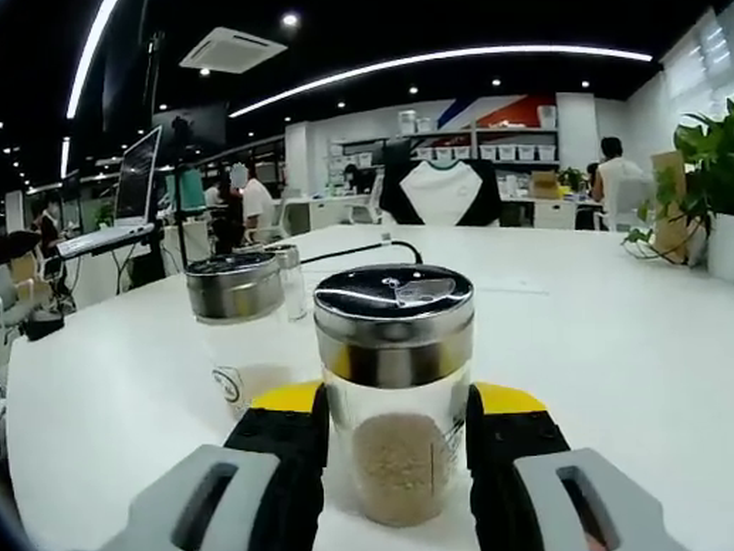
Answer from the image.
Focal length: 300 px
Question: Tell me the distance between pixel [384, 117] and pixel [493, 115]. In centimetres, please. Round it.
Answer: It's about 203 centimetres.

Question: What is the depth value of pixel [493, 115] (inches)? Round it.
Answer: Somewhere near 166 inches.

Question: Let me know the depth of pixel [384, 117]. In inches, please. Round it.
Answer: The depth is 199 inches.

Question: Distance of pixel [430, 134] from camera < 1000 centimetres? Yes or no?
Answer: yes

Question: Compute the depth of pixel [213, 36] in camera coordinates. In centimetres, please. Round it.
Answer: About 182 centimetres from the camera.

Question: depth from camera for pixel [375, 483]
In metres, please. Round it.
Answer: That's 0.10 metres.

